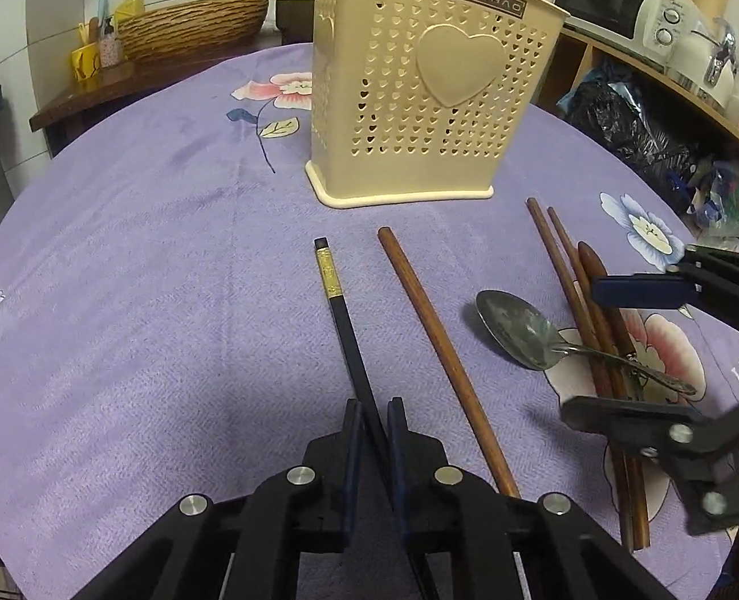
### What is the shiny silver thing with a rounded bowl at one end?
A metal spoon

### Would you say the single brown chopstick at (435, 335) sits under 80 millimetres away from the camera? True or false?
false

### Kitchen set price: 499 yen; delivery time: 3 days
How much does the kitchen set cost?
499 yen

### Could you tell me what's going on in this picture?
Robotic grippers are reaching over a table with a flowered cloth, where chopsticks, a spoon and a cream perforated holder are set out in what looks like a kitchen.

